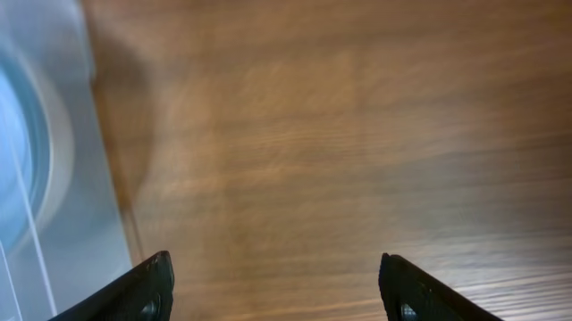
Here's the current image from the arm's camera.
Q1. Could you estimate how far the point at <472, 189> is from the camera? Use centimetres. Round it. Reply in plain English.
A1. From the lens, the point at <472, 189> is about 25 centimetres away.

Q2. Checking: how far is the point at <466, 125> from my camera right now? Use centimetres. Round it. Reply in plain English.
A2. Along the camera's viewing axis, the point at <466, 125> is 24 centimetres out.

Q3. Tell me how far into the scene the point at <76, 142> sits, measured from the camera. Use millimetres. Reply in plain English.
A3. The point at <76, 142> sits 248 millimetres from the camera.

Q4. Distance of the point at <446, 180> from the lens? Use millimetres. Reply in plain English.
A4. Measured from the camera, the point at <446, 180> is 247 millimetres away.

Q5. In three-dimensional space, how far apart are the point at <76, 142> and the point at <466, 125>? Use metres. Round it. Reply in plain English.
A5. distance from the point at <76, 142> to the point at <466, 125> is roughly 0.33 metres

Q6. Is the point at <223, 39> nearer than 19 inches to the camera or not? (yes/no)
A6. yes

